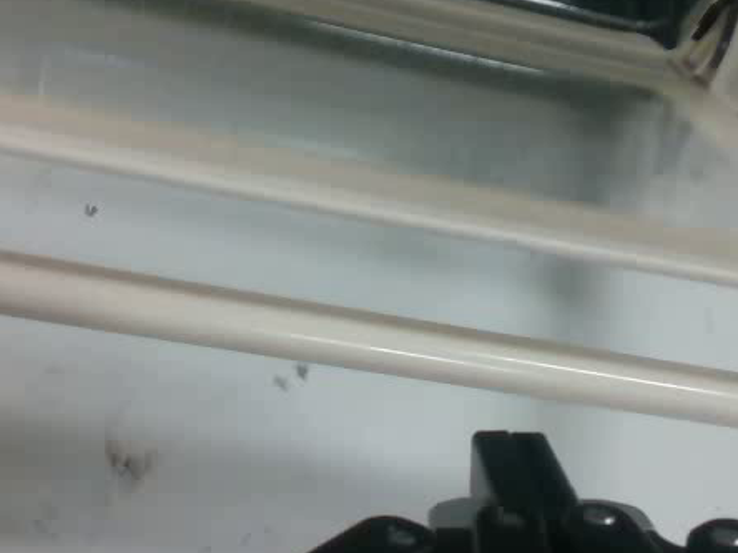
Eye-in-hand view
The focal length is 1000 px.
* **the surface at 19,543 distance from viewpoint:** 37 cm
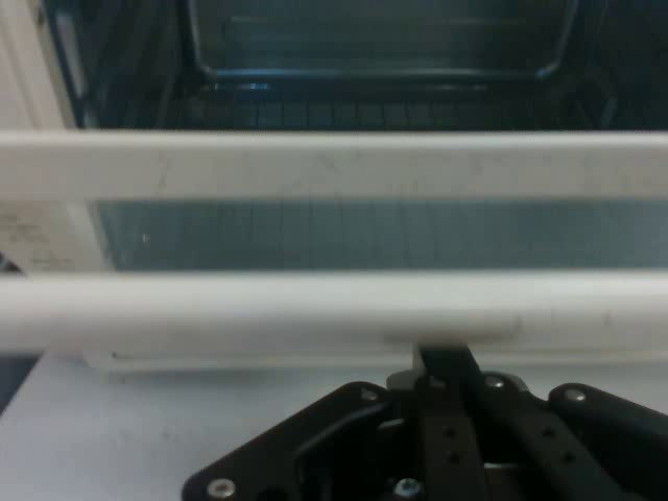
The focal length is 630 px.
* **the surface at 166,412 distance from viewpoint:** 42 cm
